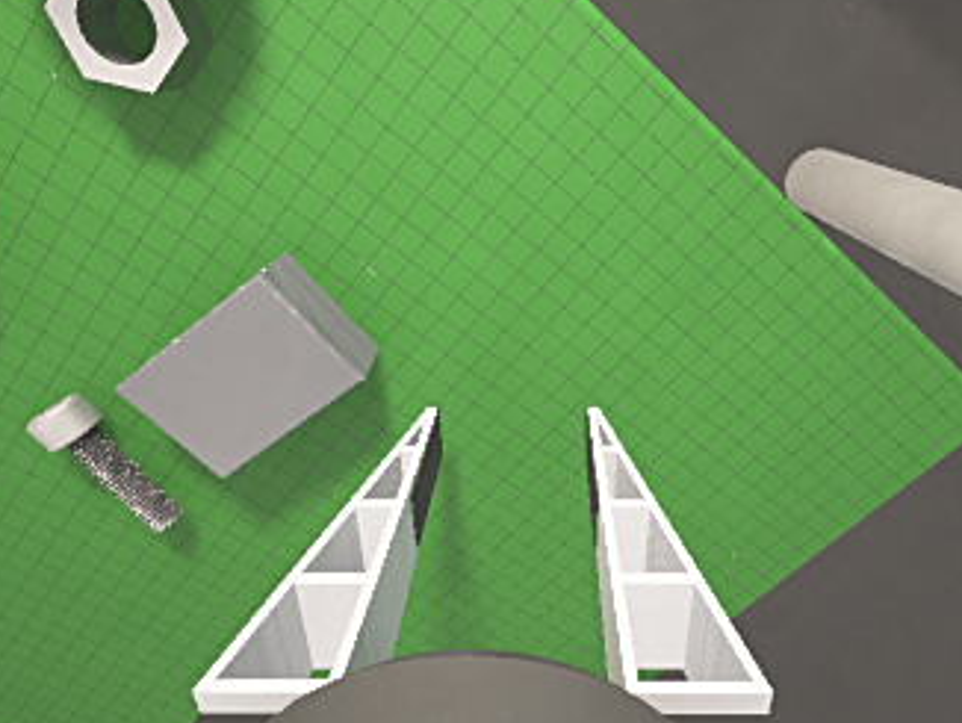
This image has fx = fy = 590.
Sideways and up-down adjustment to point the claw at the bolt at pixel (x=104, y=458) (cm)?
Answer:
12.3 centimeters to the left and 1.0 centimeters down.
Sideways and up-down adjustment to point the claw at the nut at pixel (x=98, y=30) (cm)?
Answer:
9.3 centimeters to the left and 10.7 centimeters up.
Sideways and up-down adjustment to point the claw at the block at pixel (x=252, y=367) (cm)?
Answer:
6.8 centimeters to the left and 2.6 centimeters up.
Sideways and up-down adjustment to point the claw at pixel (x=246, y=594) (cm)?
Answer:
9.9 centimeters to the left and 7.8 centimeters down.
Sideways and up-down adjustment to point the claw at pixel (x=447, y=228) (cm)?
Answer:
1.8 centimeters to the left and 5.8 centimeters up.
